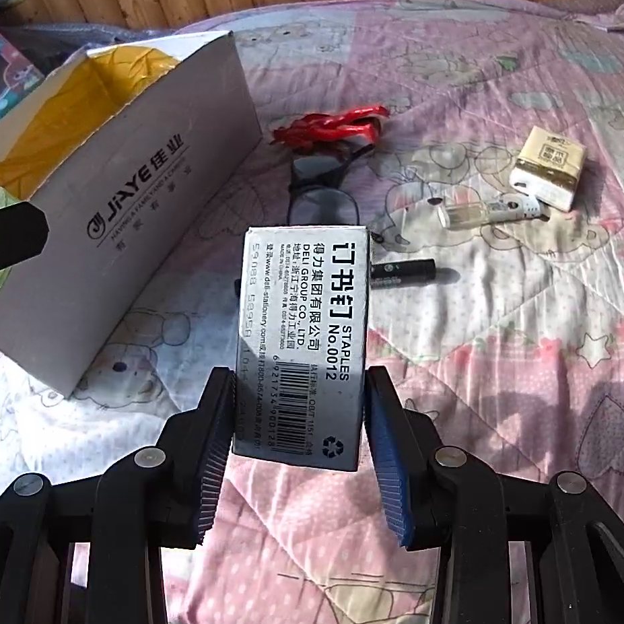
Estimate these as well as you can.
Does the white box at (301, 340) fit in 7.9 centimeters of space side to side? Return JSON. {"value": true}
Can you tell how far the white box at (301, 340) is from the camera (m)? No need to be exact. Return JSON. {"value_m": 0.11}
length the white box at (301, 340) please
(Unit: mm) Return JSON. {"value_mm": 68}
